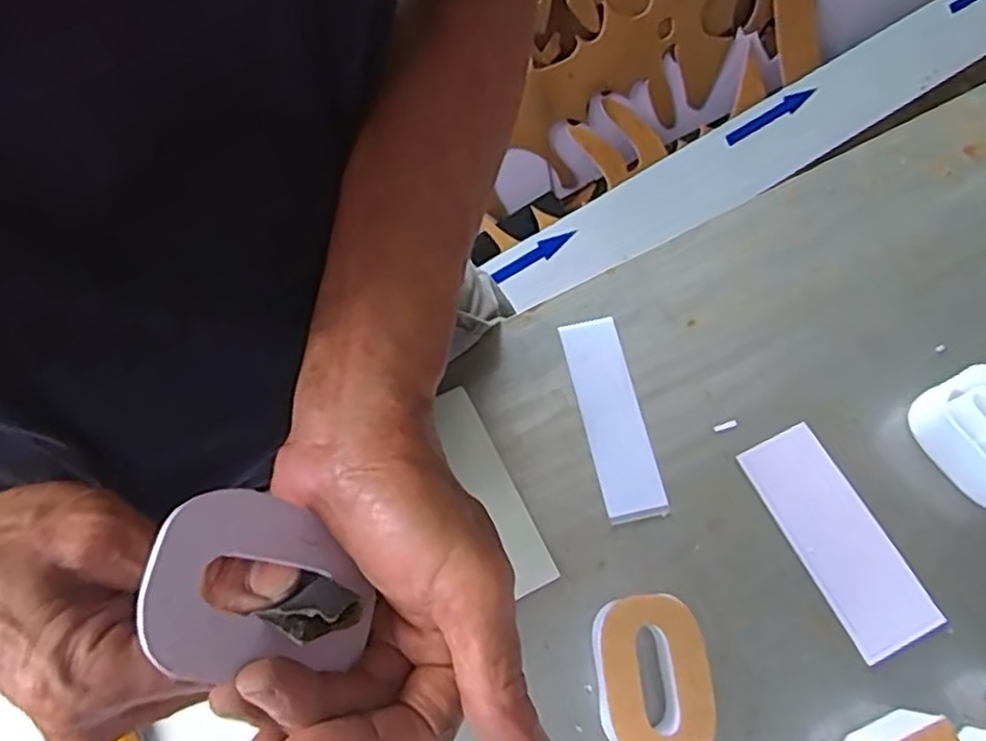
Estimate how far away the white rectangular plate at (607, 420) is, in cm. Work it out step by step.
Opposite edges: (584, 321), (641, 519)
Physical size ~ 13.5 cm
Size in the image = sqrt((641 - 584)**2 + (519 - 321)**2) = 206 px
Focal length ~ 720 px
Distance = focal length * physical size / size in the image = 720 * 13.5 / 206 = 47.2 cm
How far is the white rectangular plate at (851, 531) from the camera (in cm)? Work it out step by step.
Opposite edges: (775, 435), (908, 646)
Physical size ~ 15.4 cm
Size in the image = sqrt((908 - 775)**2 + (646 - 435)**2) = 249 px
Distance = focal length * physical size / size in the image = 720 * 15.4 / 249 = 44.5 cm
